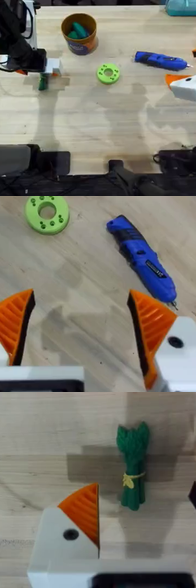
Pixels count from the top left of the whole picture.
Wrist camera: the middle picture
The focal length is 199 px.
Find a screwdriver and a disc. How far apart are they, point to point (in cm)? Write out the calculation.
Screwdriver: at (142, 258), depth ~ 38.9 cm
Disc: at (46, 213), depth ~ 42.0 cm
Gap across the image ~ 21.6 cm
Depth gap = 42.0 - 38.9 = 3.1 cm
Distance = sqrt(gap across the image**2 + depth gap**2) = sqrt(21.6**2 + 3.1**2) = 21.8 cm
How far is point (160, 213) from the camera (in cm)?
43.9
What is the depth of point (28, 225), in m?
0.419
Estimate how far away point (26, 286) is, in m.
0.410
